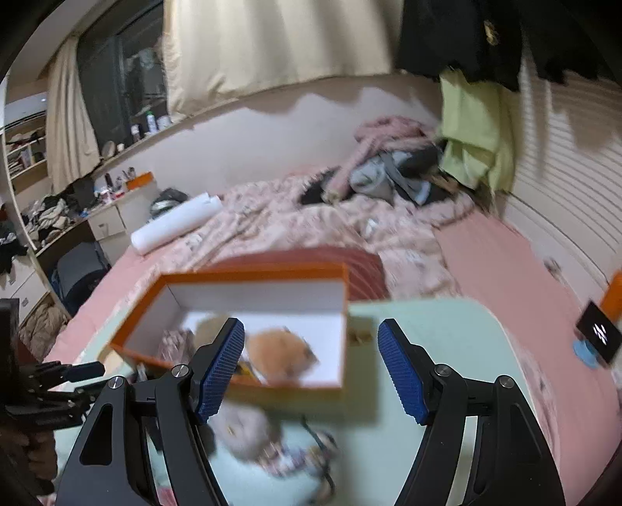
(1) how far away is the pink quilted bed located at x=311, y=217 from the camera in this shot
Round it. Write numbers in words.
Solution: Fifty-seven centimetres
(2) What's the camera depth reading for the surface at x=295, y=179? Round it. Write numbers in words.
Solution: One hundred fifteen centimetres
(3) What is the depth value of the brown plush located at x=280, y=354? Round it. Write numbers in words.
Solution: Nineteen centimetres
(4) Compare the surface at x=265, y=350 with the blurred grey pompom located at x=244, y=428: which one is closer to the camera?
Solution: The blurred grey pompom located at x=244, y=428
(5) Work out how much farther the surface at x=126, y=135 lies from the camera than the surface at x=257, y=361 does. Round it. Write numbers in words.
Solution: Ninety-seven centimetres
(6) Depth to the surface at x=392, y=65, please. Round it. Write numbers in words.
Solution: Eighty centimetres
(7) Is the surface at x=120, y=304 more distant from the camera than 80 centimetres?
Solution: No
